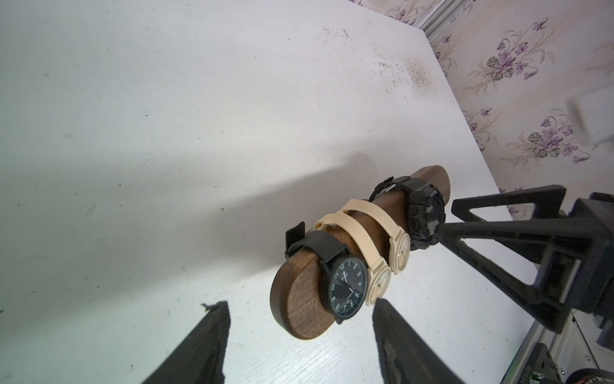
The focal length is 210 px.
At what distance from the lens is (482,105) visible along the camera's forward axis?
599 mm

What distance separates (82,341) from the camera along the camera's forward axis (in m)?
0.144

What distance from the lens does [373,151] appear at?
1.149 ft

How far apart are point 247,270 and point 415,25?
808 mm

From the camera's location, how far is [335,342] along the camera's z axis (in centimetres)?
22.6

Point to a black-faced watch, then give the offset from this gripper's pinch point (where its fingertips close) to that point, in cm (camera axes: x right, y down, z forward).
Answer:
(347, 285), offset (3.0, 1.1, 5.3)

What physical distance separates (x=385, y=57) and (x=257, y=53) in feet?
1.030

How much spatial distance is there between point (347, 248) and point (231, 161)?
14.9 centimetres

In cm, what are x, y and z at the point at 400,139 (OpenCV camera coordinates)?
(18.0, -8.6, 39.8)

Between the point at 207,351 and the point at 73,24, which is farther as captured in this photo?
the point at 73,24

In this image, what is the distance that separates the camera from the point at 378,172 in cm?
33.9

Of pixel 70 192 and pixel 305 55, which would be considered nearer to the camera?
pixel 70 192

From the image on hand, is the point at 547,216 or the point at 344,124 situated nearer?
the point at 547,216

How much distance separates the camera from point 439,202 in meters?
0.207

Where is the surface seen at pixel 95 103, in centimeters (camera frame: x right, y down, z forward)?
(-18.2, -7.1, 18.8)

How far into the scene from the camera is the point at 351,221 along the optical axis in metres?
0.169

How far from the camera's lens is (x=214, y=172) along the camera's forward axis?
0.218 meters

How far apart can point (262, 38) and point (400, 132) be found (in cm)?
27.8
